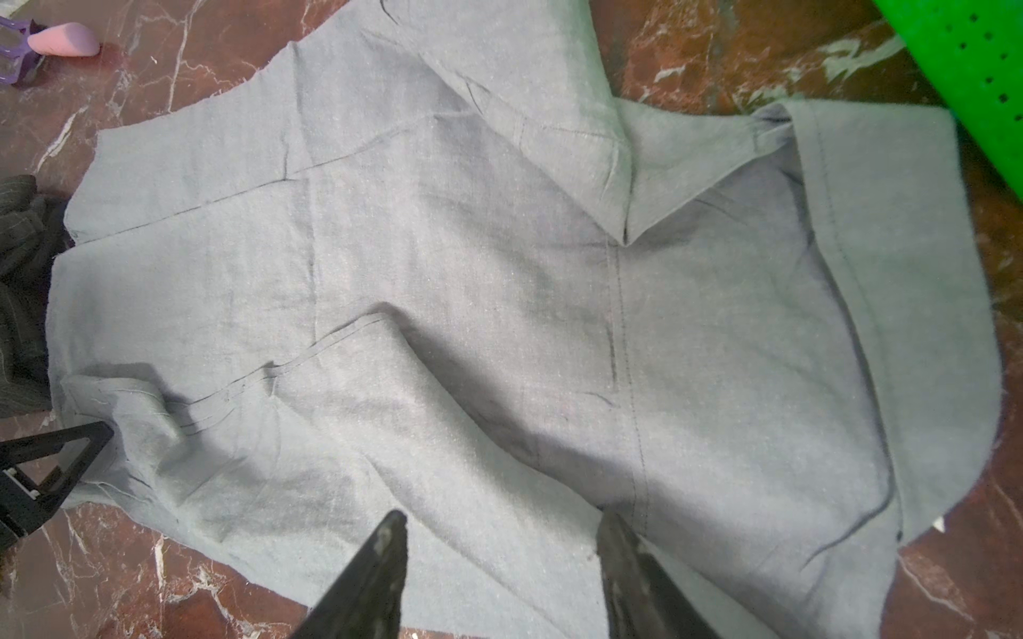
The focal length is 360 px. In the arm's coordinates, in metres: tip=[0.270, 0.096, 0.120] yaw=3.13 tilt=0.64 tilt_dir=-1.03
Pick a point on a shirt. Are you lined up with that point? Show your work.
Shirt: at (498, 277)
Where the gripper would land if it went straight down: (564, 437)
Offset right in the picture: about -0.034 m
Offset up in the picture: about 0.080 m
Picture right, in the arm's axes = (cos(yaw), sin(yaw)) = (cos(3.13), sin(3.13)) = (-1.000, 0.012)
Picture up, in the arm's axes = (-sin(yaw), cos(yaw)) = (-0.012, -1.000)
Move = offset right * picture right + offset up * picture up = -0.034 * (-1.000, 0.012) + 0.080 * (-0.012, -1.000) = (0.033, -0.080) m
New position = tip + move = (0.270, 0.096) + (0.033, -0.080) = (0.303, 0.016) m
Length of the move = sqrt(0.033^2 + (-0.080)^2) = 0.087 m
Lined up (within 0.02 m)? 0.087 >= 0.02, so no
